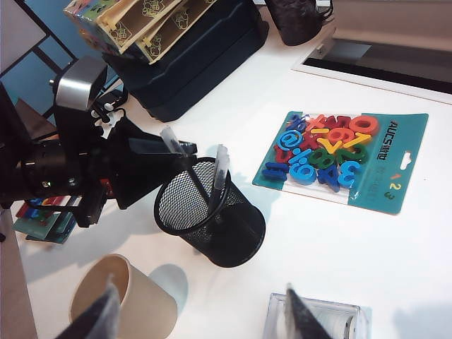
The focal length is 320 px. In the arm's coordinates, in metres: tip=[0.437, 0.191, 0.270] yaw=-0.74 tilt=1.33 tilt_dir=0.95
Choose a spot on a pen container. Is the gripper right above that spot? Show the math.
Pen container: pixel (209, 211)
Going straight down, the gripper lands: below the image
Gap right in the image ≈ -0.087 m
Gap up in the image ≈ 0.150 m
Image right, in the arm's axes = (cos(yaw), sin(yaw)) = (cos(-0.74), sin(-0.74)) = (0.738, -0.674)
Image up, in the arm's axes = (-sin(yaw), cos(yaw)) = (0.674, 0.738)
Move = gap right * image right + gap up * image up = -0.087 * (0.738, -0.674) + 0.150 * (0.674, 0.738) = (0.037, 0.169) m
New position = tip + move = (0.437, 0.191) + (0.037, 0.169) = (0.474, 0.360) m
Distance to move = sqrt(0.037^2 + 0.169^2) = 0.173 m
Lined up (within 0.02 m)? 0.173 >= 0.02, so no
